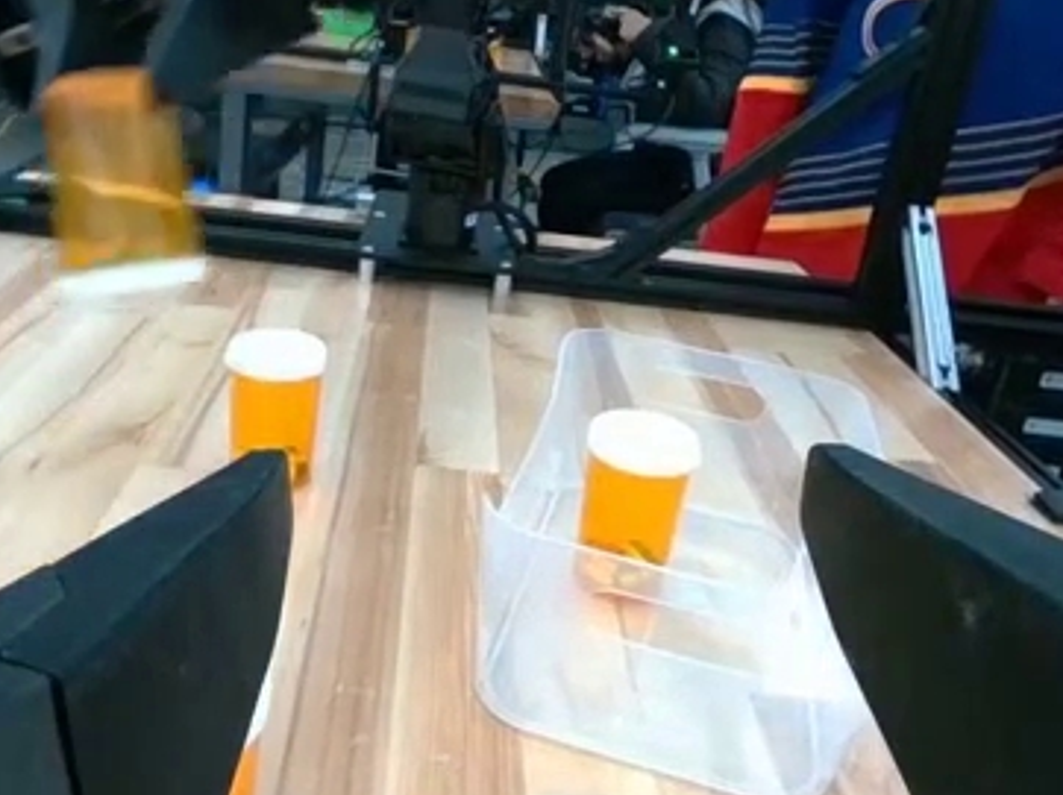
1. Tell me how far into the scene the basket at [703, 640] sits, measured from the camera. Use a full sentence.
Along the camera's viewing axis, the basket at [703, 640] is 38.4 centimeters out.
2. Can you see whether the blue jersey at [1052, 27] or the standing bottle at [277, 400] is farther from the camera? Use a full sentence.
Of the two, the blue jersey at [1052, 27] and the standing bottle at [277, 400], the farther is the blue jersey.
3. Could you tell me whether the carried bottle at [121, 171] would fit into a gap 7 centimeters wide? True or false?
true
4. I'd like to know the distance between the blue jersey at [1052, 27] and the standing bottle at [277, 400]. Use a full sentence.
The segment joining the blue jersey at [1052, 27] and the standing bottle at [277, 400] has a length of 76.2 centimeters.
